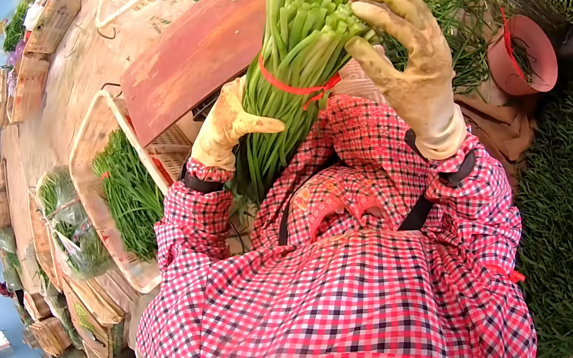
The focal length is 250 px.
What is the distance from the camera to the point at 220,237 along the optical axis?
396 mm

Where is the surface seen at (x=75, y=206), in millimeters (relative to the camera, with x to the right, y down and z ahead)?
(-912, 151, 815)

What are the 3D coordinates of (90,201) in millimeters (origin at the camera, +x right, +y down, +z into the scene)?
(-859, 126, 869)

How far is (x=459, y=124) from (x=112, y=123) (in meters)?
1.14

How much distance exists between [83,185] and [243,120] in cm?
103.2

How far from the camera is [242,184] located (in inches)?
18.15

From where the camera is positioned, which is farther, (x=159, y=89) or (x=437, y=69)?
(x=159, y=89)

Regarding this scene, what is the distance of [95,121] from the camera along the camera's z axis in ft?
2.61

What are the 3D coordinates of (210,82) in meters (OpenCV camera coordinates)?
(-0.188, -0.238, 0.574)

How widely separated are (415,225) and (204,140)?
34.8 centimetres

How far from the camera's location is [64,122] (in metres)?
1.32

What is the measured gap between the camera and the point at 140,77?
632mm

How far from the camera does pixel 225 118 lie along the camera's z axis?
0.33 metres

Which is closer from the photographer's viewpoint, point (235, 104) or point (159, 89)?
point (235, 104)

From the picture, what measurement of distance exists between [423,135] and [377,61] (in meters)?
0.09

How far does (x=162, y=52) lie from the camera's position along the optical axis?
598 mm

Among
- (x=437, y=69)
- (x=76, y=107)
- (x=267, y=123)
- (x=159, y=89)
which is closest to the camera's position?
(x=437, y=69)

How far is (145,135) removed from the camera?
0.66 meters

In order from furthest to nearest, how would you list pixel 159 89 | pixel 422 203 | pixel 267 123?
pixel 159 89, pixel 422 203, pixel 267 123

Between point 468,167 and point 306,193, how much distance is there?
236 millimetres

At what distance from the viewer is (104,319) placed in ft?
3.19

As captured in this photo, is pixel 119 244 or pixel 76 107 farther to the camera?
pixel 76 107

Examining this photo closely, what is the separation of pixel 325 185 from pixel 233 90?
19.6cm
